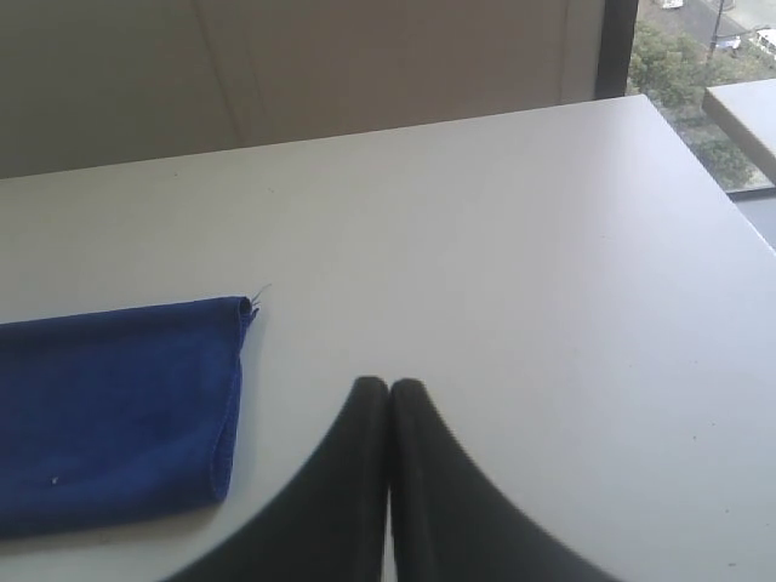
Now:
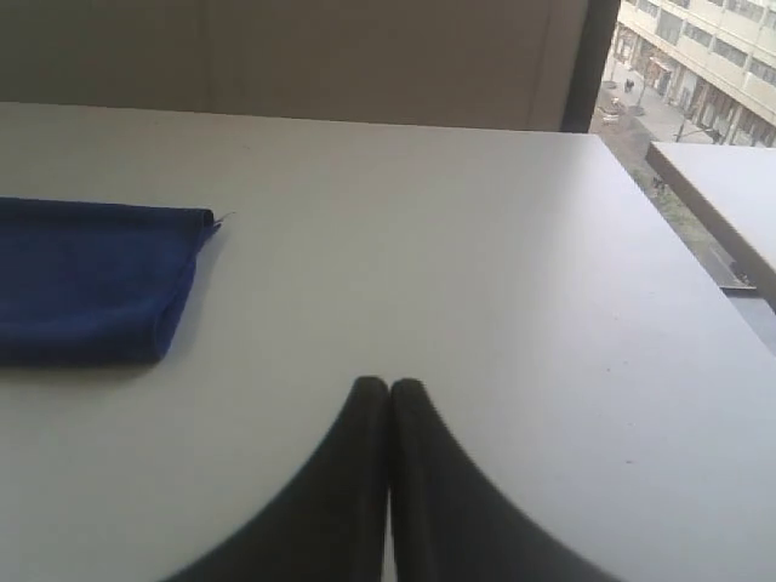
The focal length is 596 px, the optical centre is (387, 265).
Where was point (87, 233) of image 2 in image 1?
[128, 347]
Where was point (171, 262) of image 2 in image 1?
[215, 371]
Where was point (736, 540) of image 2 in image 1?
out of view
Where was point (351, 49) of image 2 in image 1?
[355, 40]
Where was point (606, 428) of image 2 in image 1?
[705, 523]
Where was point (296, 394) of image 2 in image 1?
hidden
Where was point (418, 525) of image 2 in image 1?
on the gripper
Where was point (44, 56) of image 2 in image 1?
[49, 117]
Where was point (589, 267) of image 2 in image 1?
[657, 291]
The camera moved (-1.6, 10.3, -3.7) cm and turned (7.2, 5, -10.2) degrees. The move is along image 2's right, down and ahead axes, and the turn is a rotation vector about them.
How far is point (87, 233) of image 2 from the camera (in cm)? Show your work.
Match in image 1: (128, 347)
Lens distortion: small
Without the rotation = (128, 347) rotated by (-7.2, -5, 10.2) degrees = (39, 374)
Parallax in y = 374 − 233 = 141 px
Pixels from centre = 374 − 265 = 109 px
Depth = (focal length × move down − pixels from centre × move ahead) ÷ parallax = (596 × 10.3 − 109 × (-3.7)) ÷ 141 = (6138.8 − (-403.3)) ÷ 141 = 6542.1 ÷ 141 = 46.4 cm
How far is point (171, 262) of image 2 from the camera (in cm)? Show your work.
Match in image 1: (215, 371)
Lens distortion: small
Without the rotation = (215, 371) rotated by (-7.2, -5, 10.2) degrees = (127, 415)
Parallax in y = 415 − 262 = 153 px
Pixels from centre = 415 − 265 = 150 px
Depth = (focal length × move down − pixels from centre × move ahead) ÷ parallax = (596 × 10.3 − 150 × (-3.7)) ÷ 153 = (6138.8 − (-555)) ÷ 153 = 6693.8 ÷ 153 = 43.8 cm
